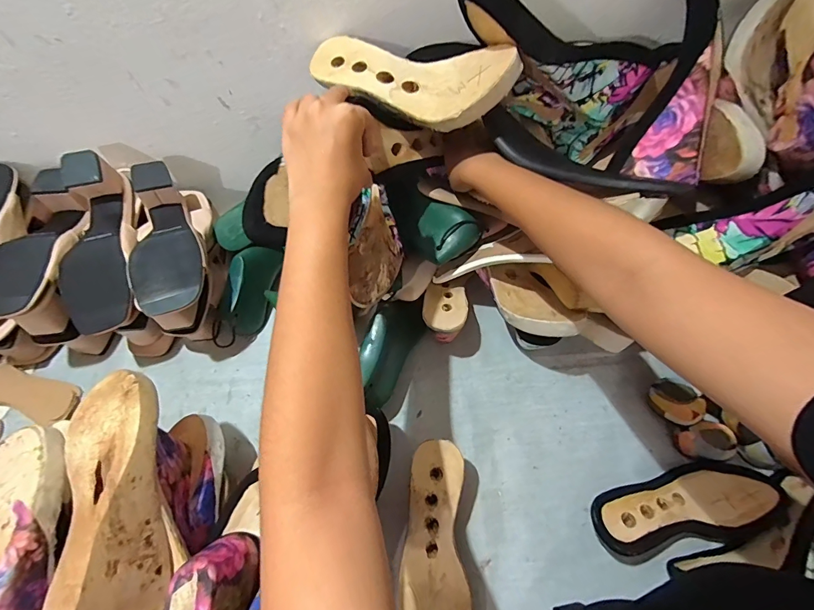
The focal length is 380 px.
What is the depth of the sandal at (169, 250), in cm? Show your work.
Edges: (166, 166), (164, 332)
Real span ~ 23.6 cm
Span in pixels = sqrt((166 - 164)**2 + (332 - 166)**2) = 166 px
Depth = focal length * real span / span in pixels = 380 * 23.6 / 166 = 54.0 cm
